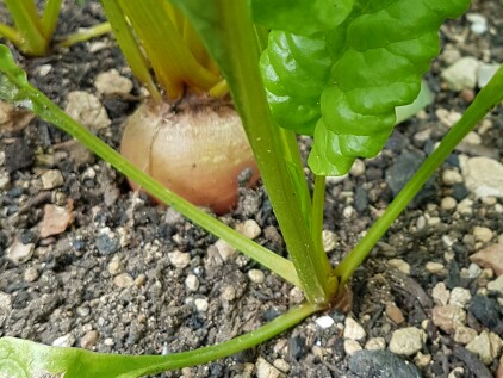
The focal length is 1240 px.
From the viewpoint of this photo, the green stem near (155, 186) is 18.6 inches away.
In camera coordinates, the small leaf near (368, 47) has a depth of 15.5 inches.
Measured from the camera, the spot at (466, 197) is 21.2 inches away.
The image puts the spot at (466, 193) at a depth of 21.2 inches.
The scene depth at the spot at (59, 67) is 22.5 inches.
